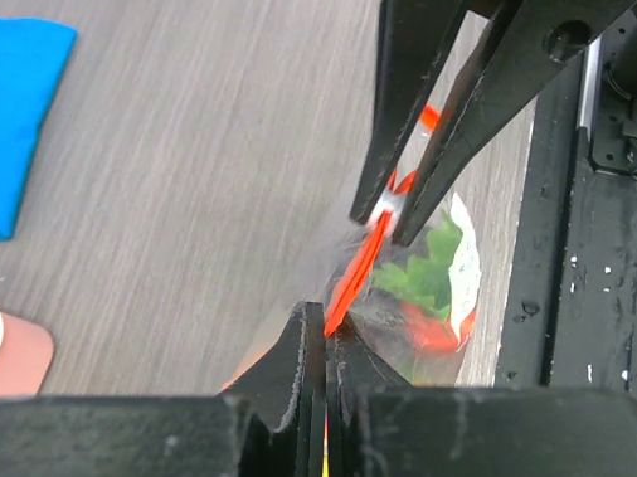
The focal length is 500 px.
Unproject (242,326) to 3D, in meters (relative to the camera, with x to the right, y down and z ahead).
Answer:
(-0.064, 0.074, 0.414)

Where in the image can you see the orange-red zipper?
[361,267]

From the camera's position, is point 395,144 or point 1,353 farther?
point 1,353

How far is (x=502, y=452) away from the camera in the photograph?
0.101 feet

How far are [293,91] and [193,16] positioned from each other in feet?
0.47

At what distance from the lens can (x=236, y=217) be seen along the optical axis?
1.469 ft

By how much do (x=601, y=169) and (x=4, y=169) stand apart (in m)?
0.54

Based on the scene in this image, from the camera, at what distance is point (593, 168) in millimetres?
436

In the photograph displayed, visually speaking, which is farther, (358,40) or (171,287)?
(358,40)

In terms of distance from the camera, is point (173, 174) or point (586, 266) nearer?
point (586, 266)

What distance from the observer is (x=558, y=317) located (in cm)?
39.8

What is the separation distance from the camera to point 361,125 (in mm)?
469

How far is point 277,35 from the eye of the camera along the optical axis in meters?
0.51

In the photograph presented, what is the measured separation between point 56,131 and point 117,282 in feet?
0.57

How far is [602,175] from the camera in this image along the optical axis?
1.422ft

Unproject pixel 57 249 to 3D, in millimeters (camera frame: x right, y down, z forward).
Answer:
(-235, 10, 450)

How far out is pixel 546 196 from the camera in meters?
0.44
